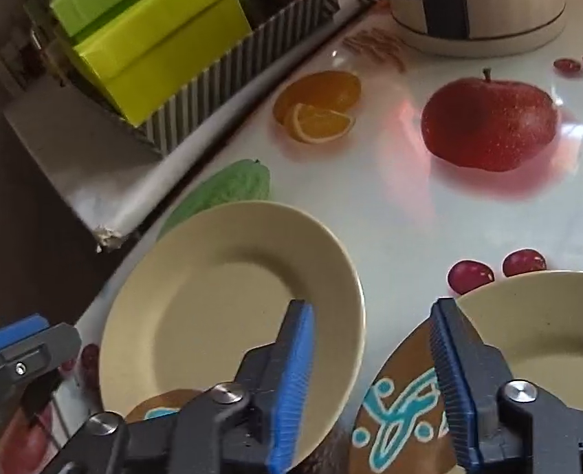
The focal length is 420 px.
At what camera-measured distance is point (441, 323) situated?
9.6cm

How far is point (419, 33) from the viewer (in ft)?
0.88

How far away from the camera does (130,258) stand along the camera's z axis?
27.3 centimetres

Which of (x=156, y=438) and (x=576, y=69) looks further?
(x=576, y=69)

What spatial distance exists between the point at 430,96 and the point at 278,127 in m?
0.10

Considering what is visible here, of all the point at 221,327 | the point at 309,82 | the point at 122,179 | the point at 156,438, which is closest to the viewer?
the point at 156,438

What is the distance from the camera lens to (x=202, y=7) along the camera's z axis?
12.53 inches

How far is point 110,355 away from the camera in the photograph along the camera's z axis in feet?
0.69

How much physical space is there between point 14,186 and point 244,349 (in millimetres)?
909

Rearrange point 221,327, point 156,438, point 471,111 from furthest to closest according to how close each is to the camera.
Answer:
1. point 471,111
2. point 221,327
3. point 156,438

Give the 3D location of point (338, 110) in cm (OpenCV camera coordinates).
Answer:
(3.0, -8.4, 27.1)

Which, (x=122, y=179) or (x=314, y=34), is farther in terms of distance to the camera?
(x=314, y=34)

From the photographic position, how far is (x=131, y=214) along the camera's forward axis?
0.31 metres

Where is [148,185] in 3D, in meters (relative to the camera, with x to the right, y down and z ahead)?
(-0.114, -0.038, 0.319)

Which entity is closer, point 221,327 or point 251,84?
point 221,327

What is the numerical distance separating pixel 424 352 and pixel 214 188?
0.18 metres

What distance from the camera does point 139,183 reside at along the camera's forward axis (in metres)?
0.32

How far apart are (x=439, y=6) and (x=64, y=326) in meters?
0.29

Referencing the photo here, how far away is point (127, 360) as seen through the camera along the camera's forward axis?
20.9cm

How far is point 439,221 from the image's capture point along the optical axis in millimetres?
196

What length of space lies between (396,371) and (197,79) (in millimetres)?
262

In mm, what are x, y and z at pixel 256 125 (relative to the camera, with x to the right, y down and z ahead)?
(-26, -78, 293)

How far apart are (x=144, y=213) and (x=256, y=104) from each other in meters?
0.14
